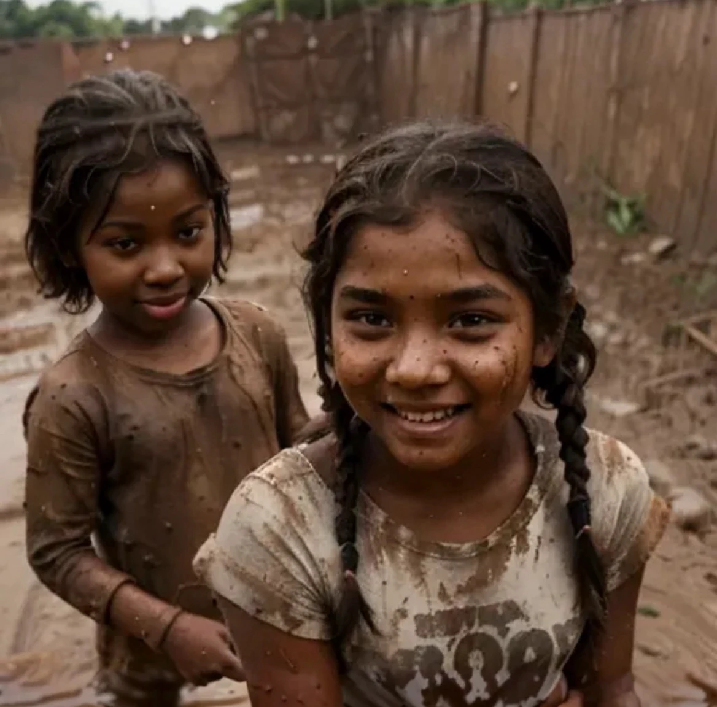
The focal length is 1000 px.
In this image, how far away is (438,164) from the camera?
1.28m

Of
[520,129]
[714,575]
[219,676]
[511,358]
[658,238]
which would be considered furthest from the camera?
[520,129]

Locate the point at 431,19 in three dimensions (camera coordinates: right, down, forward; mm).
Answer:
(825, -3761, 11242)

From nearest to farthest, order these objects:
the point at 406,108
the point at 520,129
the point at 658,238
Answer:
the point at 658,238, the point at 520,129, the point at 406,108

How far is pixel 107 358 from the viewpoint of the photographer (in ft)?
6.61

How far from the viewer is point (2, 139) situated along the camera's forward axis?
44.5ft

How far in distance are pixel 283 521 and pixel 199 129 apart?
103 cm

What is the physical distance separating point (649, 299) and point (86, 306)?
173 inches

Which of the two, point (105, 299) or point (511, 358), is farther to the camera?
point (105, 299)

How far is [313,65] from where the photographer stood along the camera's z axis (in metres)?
14.2

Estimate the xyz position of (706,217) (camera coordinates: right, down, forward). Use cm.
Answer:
(221, -86, 633)

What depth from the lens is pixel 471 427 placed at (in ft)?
4.33

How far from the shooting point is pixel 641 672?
9.49 ft

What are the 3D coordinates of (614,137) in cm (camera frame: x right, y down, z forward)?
(190, -160, 741)

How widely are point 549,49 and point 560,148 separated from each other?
2.84ft

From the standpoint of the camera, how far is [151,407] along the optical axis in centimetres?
200

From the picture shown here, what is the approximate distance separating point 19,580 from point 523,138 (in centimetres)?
651

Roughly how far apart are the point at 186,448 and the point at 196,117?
0.69m

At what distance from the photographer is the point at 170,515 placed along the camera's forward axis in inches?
80.7

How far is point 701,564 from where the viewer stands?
3430 mm

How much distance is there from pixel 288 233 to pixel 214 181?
292 inches

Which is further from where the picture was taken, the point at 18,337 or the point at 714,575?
the point at 18,337
